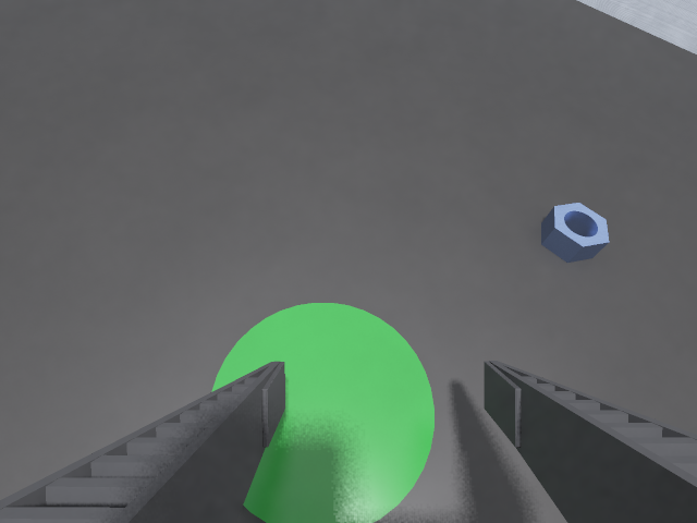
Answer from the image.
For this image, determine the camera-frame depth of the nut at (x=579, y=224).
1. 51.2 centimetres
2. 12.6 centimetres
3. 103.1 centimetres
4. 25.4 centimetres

4

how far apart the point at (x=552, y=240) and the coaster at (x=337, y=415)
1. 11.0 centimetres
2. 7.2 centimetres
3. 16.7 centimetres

3

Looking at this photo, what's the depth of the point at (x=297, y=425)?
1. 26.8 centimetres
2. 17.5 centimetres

2

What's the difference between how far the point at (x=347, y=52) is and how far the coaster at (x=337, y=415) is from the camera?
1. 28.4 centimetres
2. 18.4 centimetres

2

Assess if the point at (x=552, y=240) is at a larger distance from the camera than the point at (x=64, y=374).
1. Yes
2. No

1

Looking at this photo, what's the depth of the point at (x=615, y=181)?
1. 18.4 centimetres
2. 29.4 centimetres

2

